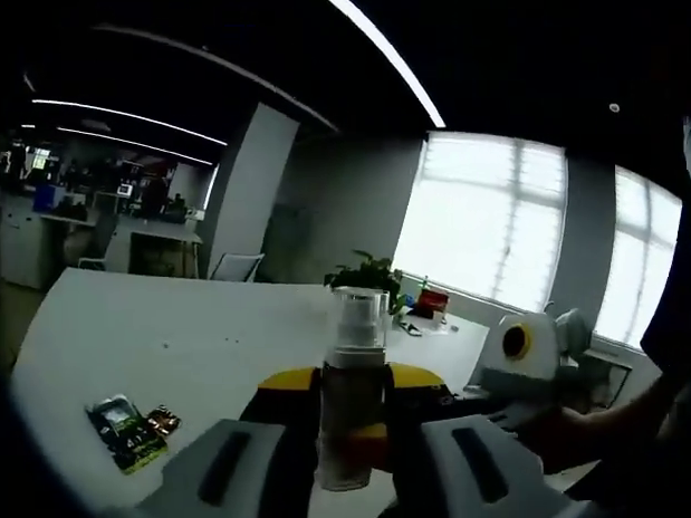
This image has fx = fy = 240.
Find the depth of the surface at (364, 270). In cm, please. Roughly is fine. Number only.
108
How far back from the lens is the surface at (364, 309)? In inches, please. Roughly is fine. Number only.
4
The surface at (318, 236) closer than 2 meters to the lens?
no
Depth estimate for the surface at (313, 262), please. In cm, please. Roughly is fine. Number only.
334
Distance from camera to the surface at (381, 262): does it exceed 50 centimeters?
yes
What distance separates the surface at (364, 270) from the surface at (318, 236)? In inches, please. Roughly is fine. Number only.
92
